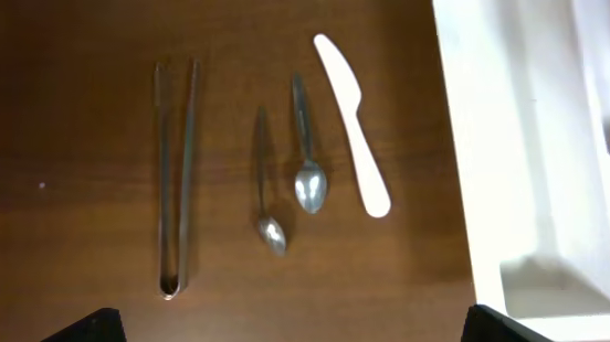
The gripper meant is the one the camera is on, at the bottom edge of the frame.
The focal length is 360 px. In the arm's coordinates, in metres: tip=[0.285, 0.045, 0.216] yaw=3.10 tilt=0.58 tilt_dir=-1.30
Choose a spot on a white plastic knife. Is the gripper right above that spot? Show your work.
White plastic knife: pixel (340, 73)
Going straight down, the gripper lands at: (345, 261)
Error right in the image ≈ -0.004 m
Error up in the image ≈ 0.169 m
Image right, in the arm's axes = (cos(yaw), sin(yaw)) = (cos(3.10), sin(3.10)) = (-0.999, 0.042)
Image up, in the arm's axes = (-sin(yaw), cos(yaw)) = (-0.042, -0.999)
Move = error right × image right + error up × image up = -0.004 × (-0.999, 0.042) + 0.169 × (-0.042, -0.999) = (-0.003, -0.169) m
New position = tip + move = (0.285, 0.045) + (-0.003, -0.169) = (0.282, -0.124) m
Length of the move = √((-0.003)² + (-0.169)²) = 0.169 m
Lined up (within 0.02 m)? 0.169 ≥ 0.02, so no
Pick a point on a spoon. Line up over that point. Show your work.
Spoon: pixel (311, 178)
Going straight down, the gripper lands at: (345, 261)
Error right in the image ≈ -0.029 m
Error up in the image ≈ 0.072 m
Image right, in the arm's axes = (cos(yaw), sin(yaw)) = (cos(3.10), sin(3.10)) = (-0.999, 0.042)
Image up, in the arm's axes = (-sin(yaw), cos(yaw)) = (-0.042, -0.999)
Move = error right × image right + error up × image up = -0.029 × (-0.999, 0.042) + 0.072 × (-0.042, -0.999) = (0.026, -0.073) m
New position = tip + move = (0.285, 0.045) + (0.026, -0.073) = (0.311, -0.028) m
Length of the move = √(0.026² + (-0.073)²) = 0.077 m
Already lined up (within 0.02 m)? 0.077 ≥ 0.02, so no
